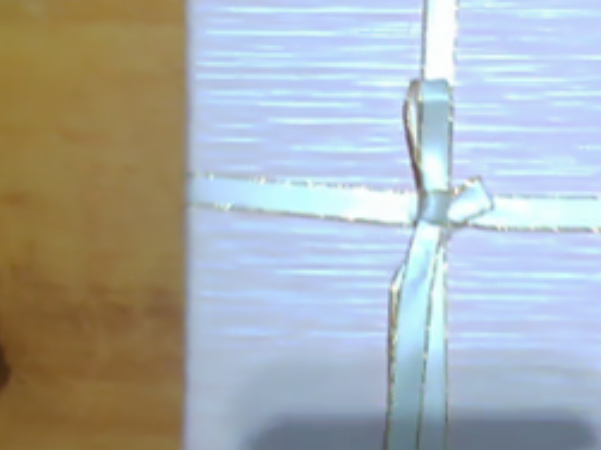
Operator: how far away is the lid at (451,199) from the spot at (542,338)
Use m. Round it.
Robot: distance from the spot at (542,338) to the lid at (451,199) is roughly 0.05 m
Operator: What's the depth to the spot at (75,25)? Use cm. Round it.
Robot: The distance between the lens and the spot at (75,25) is 34 cm.
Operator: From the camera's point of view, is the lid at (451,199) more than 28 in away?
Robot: No
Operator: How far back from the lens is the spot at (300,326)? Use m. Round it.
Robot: Along the camera's viewing axis, the spot at (300,326) is 0.30 m out.
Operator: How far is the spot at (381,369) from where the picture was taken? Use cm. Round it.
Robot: The spot at (381,369) lies at roughly 30 cm from the camera.
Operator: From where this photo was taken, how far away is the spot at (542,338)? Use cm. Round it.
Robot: The spot at (542,338) is at a depth of 30 cm.
